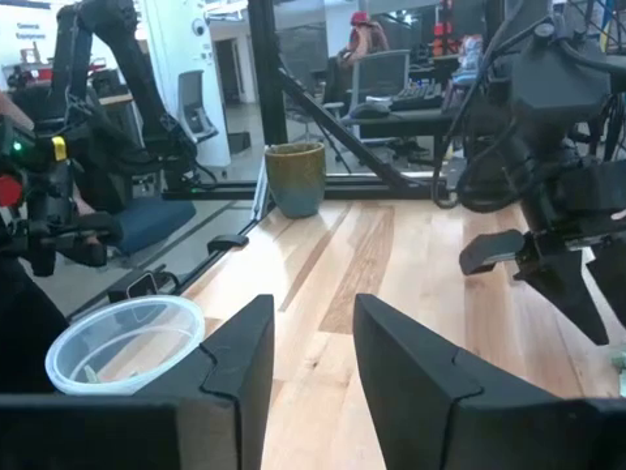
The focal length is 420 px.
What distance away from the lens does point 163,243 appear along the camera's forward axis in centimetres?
180.9

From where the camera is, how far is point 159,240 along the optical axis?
175.5 cm

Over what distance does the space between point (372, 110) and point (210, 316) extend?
101.4 centimetres

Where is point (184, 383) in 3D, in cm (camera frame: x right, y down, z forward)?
(-1.9, 2.2, 6.1)

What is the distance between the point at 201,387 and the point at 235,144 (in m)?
4.66

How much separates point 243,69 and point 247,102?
34.6 centimetres

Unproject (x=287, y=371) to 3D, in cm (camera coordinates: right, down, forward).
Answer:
(-2.3, 11.8, 36.5)

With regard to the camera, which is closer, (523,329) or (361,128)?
(523,329)

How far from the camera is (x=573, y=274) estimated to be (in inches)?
13.76

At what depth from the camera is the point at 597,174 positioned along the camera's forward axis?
1.053 ft

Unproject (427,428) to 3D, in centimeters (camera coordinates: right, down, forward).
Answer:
(1.7, 3.0, 6.6)

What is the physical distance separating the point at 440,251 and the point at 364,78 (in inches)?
104.97

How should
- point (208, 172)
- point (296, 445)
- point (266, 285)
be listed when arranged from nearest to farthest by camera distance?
point (296, 445) < point (266, 285) < point (208, 172)

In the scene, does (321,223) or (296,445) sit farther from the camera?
(321,223)

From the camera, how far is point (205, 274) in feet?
1.81

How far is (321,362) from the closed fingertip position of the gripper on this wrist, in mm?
280

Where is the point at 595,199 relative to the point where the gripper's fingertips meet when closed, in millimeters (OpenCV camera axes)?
(204, -45, 216)

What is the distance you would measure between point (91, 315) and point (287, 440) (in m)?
0.17

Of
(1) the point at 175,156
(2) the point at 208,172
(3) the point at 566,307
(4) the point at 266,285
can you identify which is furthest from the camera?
(2) the point at 208,172

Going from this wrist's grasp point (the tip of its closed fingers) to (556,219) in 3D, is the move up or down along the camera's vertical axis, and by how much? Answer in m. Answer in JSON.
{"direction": "up", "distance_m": 0.031}

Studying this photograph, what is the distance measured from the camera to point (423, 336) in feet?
0.26

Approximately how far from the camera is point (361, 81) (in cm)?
298.1

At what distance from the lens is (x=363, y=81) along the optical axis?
2981 millimetres

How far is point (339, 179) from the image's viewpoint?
2.742 feet

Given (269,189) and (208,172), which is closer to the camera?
(269,189)

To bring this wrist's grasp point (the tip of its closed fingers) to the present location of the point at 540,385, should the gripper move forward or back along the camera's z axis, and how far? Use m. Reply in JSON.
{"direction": "forward", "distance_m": 0.223}

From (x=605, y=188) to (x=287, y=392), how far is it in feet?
0.92
